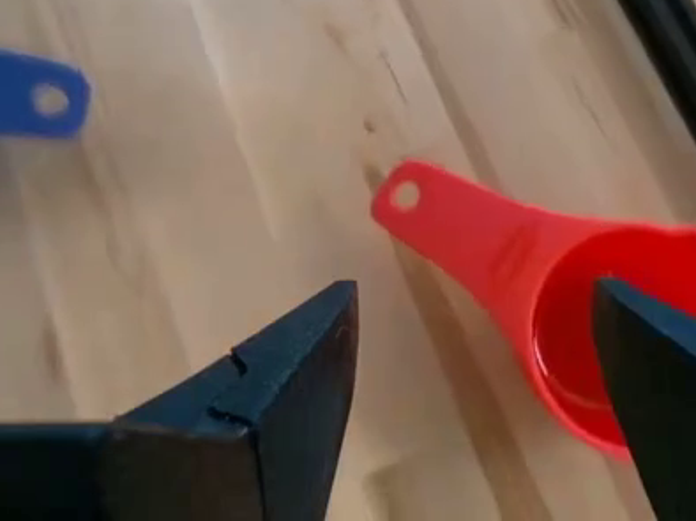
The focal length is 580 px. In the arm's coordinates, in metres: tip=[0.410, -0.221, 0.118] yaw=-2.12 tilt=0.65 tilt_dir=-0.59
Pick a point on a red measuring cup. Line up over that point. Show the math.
Red measuring cup: at (529, 255)
Where the gripper would land: (444, 340)
Gap right in the picture ≈ 0.025 m
Gap up in the picture ≈ 0.025 m
Picture right, in the arm's axes = (cos(yaw), sin(yaw)) = (cos(-2.12), sin(-2.12)) = (-0.522, -0.853)
Picture up, in the arm's axes = (-sin(yaw), cos(yaw)) = (0.853, -0.522)
Move = gap right * picture right + gap up * picture up = 0.025 * (-0.522, -0.853) + 0.025 * (0.853, -0.522) = (0.008, -0.034) m
Goal = tip + move = (0.410, -0.221) + (0.008, -0.034) = (0.418, -0.255) m
Length of the move = sqrt(0.008^2 + (-0.034)^2) = 0.035 m
Already lined up (within 0.02 m)? 0.035 >= 0.02, so no
